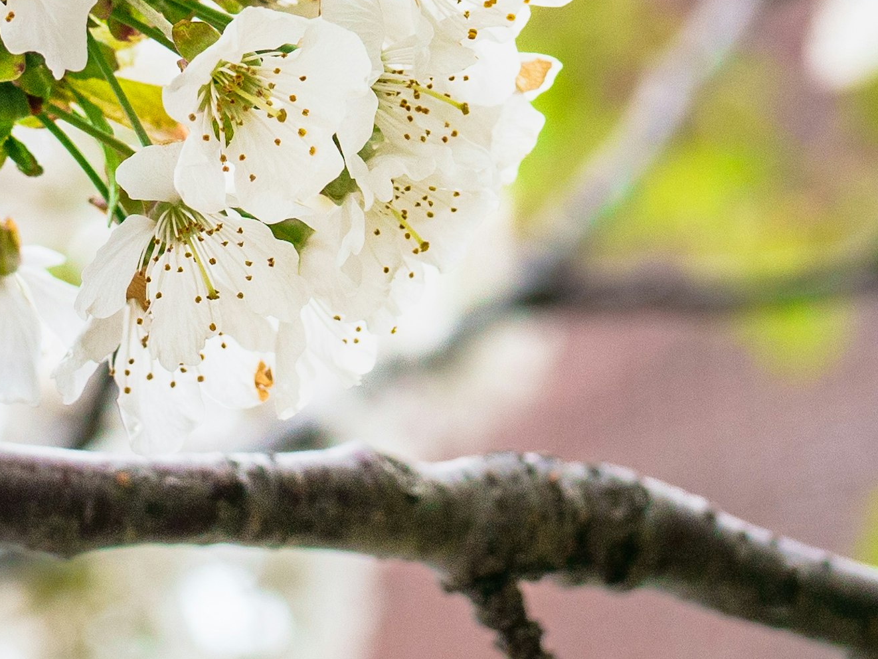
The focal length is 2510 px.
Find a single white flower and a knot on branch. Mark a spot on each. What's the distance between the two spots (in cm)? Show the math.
Single white flower: at (181, 292), depth ~ 28.2 cm
Knot on branch: at (528, 654), depth ~ 33.0 cm
Gap in the image plane ~ 6.4 cm
Depth gap = 33.0 - 28.2 = 4.8 cm
Distance = sqrt(gap in the image plane**2 + depth gap**2) = sqrt(6.4**2 + 4.8**2) = 8.0 cm
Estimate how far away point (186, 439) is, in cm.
29.7
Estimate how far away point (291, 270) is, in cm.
28.3
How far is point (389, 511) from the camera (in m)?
0.311
